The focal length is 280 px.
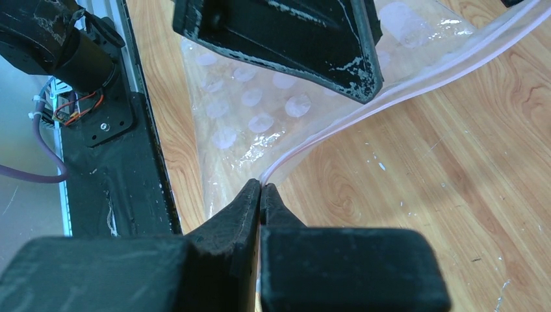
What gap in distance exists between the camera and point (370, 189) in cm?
26.1

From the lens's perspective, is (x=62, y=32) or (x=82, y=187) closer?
(x=62, y=32)

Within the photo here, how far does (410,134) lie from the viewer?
26.8 cm

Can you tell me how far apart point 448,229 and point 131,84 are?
394mm

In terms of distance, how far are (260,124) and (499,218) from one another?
0.763 feet

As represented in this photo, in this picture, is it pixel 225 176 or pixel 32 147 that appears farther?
pixel 32 147

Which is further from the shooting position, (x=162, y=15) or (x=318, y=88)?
(x=162, y=15)

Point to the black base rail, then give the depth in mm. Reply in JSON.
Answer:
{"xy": [123, 168], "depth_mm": 326}

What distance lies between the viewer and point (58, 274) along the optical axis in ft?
0.10

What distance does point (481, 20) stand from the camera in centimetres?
28.6

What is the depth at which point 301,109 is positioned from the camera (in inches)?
11.61

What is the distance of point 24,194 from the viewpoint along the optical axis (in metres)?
0.35

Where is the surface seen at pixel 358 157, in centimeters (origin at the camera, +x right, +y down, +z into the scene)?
(8.4, 0.3, 27.2)

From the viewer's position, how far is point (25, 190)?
0.35 metres

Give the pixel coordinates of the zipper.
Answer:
(364,108)

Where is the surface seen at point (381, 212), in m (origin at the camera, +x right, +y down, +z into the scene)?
(0.099, 0.053, 0.253)

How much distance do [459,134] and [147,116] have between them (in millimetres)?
346

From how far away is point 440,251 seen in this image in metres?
0.23

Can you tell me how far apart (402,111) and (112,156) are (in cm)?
33.1
